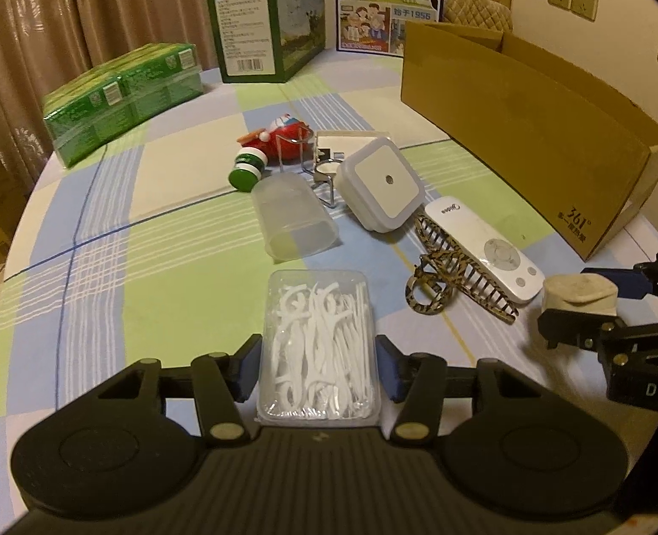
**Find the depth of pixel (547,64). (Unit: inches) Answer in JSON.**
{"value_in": 12.6}

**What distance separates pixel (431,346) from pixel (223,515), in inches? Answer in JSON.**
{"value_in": 6.8}

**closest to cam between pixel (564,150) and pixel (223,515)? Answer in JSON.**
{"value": "pixel (223,515)"}

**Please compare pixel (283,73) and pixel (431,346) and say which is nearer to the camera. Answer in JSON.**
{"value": "pixel (431,346)"}

